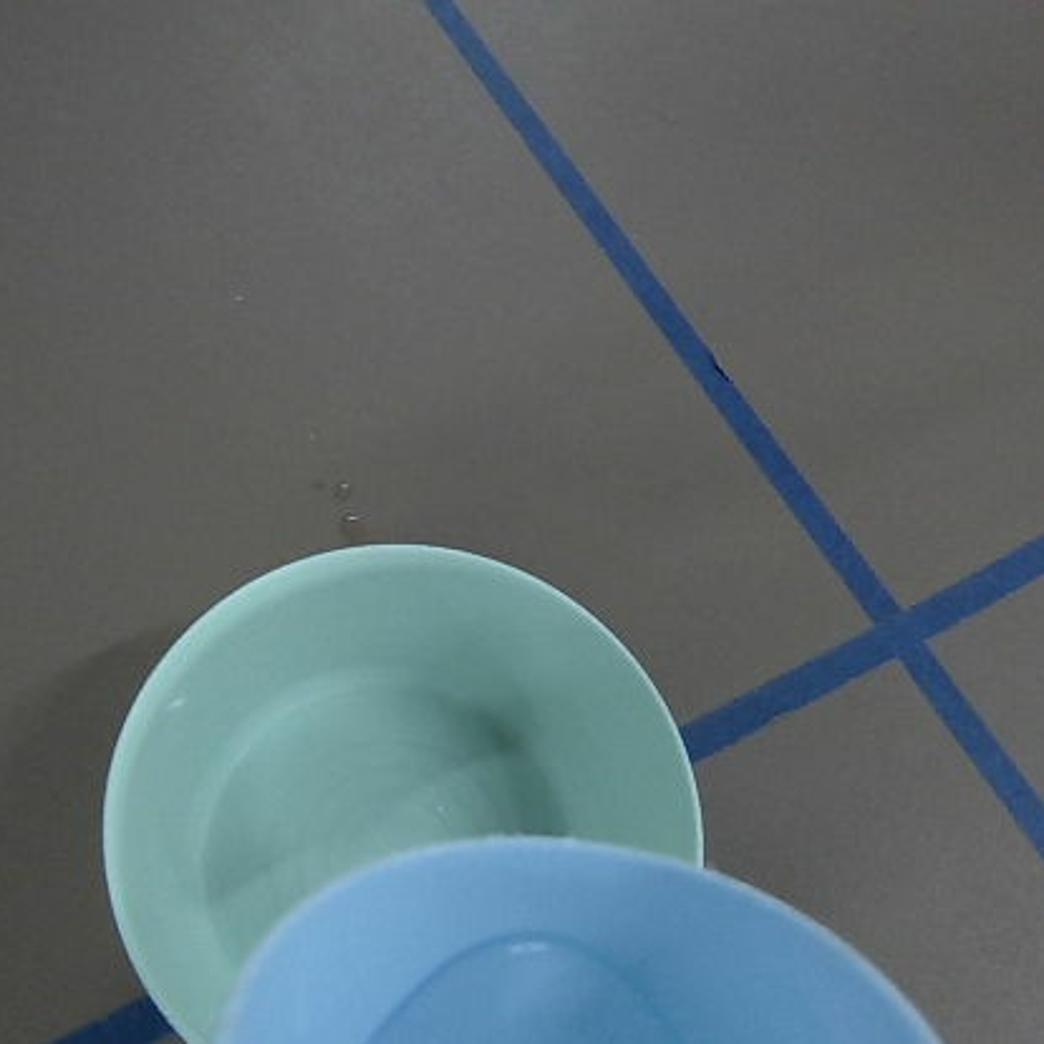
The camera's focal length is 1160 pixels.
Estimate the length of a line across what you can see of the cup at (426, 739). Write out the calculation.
Physical size ≈ 11.7 cm
Opposite edges: (107, 863), (634, 659)
Size in pixels = √((634 − 107)² + (863 − 659)²) = 565 px
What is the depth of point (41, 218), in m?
0.34
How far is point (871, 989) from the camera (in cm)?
18.4
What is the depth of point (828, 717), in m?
0.30
